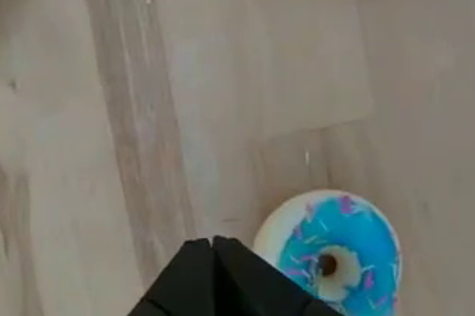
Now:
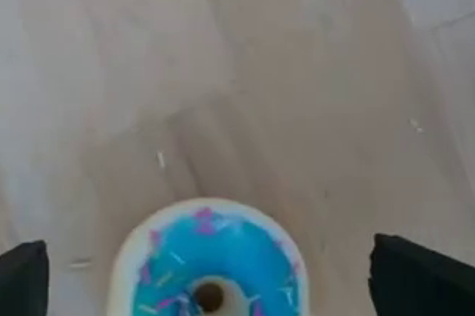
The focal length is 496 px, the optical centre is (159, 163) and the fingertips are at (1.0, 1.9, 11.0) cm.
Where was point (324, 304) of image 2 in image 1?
[407, 289]
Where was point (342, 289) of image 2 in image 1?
[423, 280]
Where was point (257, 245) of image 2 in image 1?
[378, 229]
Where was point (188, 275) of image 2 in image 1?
[327, 240]
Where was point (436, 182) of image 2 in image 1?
out of view
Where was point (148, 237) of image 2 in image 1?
[304, 207]
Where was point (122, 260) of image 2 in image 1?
[272, 223]
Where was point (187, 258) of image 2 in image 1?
[330, 228]
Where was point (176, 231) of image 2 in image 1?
[326, 207]
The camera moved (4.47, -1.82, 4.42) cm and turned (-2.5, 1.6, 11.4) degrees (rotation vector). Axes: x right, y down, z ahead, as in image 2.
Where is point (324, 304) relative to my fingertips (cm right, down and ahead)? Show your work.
Match in image 1: (407, 289)
Lens distortion: small
Without the rotation = (407, 289) rotated by (2.5, -1.6, -11.4) degrees = (405, 216)
Disparity in y = 216 − 304 = -88 px
Pixels from centre = 216 − 163 = 53 px
Depth = (focal length × move down − pixels from centre × move ahead) / disparity = (496 × (-1.82) − 53 × 4.42) / (-88) = (-902.72 − 234.26) / (-88) = -1136.98 / (-88) = 12.9 cm
Right of the camera = (x − centre x) × depth / focal length = (324 − 159) × 12.9 / 496 = 4.3 cm
Down from the camera = (y − centre y) × depth / focal length = (304 − 163) × 12.9 / 496 = 3.7 cm
From the fingertips = (right, down, depth) − fingertips = (4.3, 3.7, 12.9) − (1.0, 1.9, 11.0) = (3.3, 1.8, 1.9) cm
Between the fingers? no
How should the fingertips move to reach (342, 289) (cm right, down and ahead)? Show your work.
Match in image 1: (423, 280)
Lens distortion: small
Without the rotation = (423, 280) rotated by (2.5, -1.6, -11.4) degrees = (419, 204)
Disparity in y = 204 − 289 = -85 px
Pixels from centre = 204 − 163 = 41 px
Depth = (focal length × move down − pixels from centre × move ahead) / disparity = (496 × (-1.82) − 41 × 4.42) / (-85) = (-902.72 − 181.22) / (-85) = -1083.94 / (-85) = 12.8 cm
Right of the camera = (x − centre x) × depth / focal length = (342 − 159) × 12.8 / 496 = 4.7 cm
Down from the camera = (y − centre y) × depth / focal length = (289 − 163) × 12.8 / 496 = 3.3 cm
From the fingertips = (right, down, depth) − fingertips = (4.7, 3.3, 12.8) − (1.0, 1.9, 11.0) = (3.7, 1.4, 1.8) cm
Between the fingers? no
